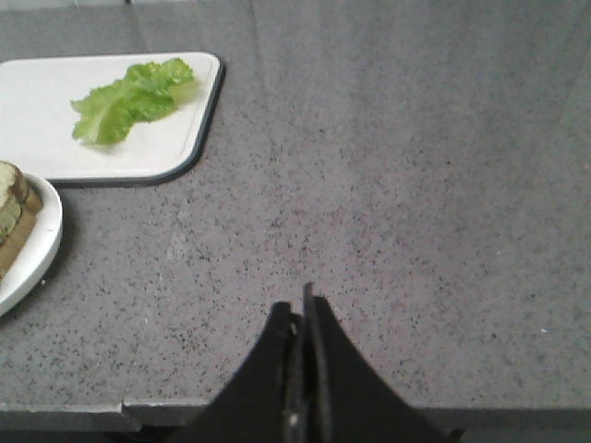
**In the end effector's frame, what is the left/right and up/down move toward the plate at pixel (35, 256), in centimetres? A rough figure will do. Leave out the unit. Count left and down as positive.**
+20, +9

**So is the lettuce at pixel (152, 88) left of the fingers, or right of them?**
left

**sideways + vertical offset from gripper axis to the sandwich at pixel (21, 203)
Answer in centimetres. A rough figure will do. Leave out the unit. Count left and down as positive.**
+23, +5

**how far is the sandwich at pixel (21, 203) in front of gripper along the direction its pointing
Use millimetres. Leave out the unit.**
252

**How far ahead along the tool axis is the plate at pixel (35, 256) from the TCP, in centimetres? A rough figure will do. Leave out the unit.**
22

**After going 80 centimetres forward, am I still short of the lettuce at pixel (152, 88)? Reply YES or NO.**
NO

